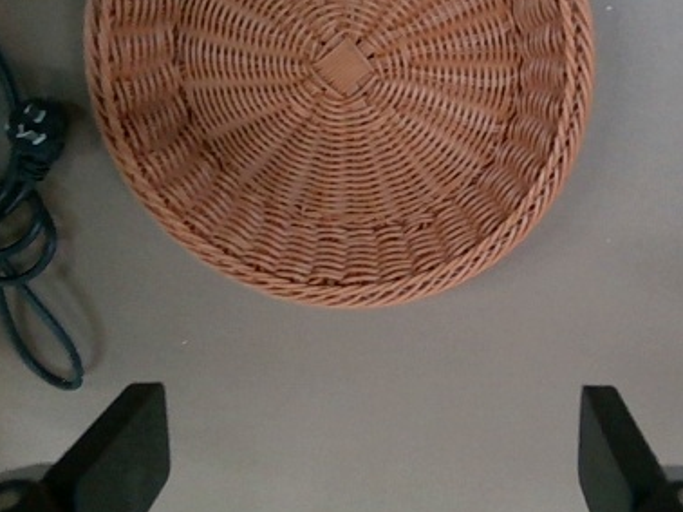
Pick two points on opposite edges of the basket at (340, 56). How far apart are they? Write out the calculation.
True size ≈ 29.1 cm
Opposite edges: (85, 51), (591, 51)
Size in the image = 591 - 85 = 506 px
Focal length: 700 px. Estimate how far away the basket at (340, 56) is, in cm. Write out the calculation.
Distance = focal length * true size / size in the image = 700 * 29.1 / 506 = 40.3 cm
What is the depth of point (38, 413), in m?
0.551
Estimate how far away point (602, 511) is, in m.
0.127
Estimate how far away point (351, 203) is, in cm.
46.7
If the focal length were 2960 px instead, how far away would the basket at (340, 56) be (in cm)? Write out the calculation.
Distance = focal length * true size / size in the image = 2960 * 29.1 / 506 = 170.2 cm
